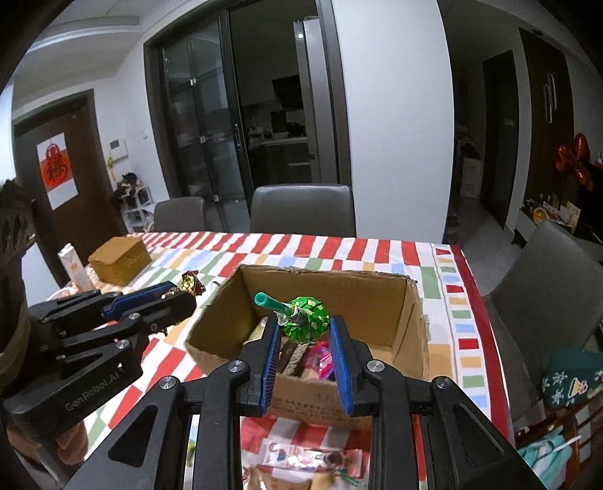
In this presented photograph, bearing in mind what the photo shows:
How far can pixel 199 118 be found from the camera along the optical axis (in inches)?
55.31

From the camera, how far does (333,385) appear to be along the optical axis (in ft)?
0.513

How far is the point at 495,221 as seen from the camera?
6.897ft

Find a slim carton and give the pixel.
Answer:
(74, 268)

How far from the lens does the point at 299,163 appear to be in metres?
3.241

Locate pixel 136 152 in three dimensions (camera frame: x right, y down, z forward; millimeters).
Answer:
(-1583, -1009, 1587)

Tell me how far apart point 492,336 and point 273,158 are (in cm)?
354.3

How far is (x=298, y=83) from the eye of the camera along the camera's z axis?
2628 millimetres

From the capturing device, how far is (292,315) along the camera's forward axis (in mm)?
110

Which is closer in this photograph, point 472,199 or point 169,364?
point 169,364

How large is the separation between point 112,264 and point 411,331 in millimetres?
757

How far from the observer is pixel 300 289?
0.304 meters

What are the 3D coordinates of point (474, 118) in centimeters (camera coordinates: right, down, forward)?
(236.2, -197.1, 212.6)

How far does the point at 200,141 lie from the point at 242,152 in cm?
42.1

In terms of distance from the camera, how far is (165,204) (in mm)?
891

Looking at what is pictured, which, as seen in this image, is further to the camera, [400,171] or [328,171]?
[328,171]

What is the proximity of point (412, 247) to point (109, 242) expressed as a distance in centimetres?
103.6

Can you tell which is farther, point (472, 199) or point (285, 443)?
point (472, 199)
